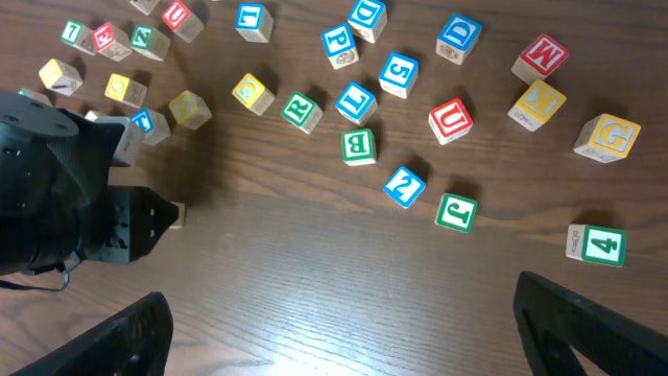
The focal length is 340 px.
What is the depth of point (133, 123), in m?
0.312
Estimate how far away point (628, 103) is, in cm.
30.7
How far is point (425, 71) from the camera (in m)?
0.354
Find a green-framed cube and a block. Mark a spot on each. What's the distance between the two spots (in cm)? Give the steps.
Green-framed cube: pixel (455, 217), depth: about 30.5 cm
Block: pixel (609, 135), depth: about 28.2 cm
Offset across the image: about 14.1 cm
Depth offset = 30.5 - 28.2 = 2.3 cm
Straight-line distance = sqrt(offset across the image^2 + depth offset^2) = sqrt(14.1^2 + 2.3^2) = 14.3 cm
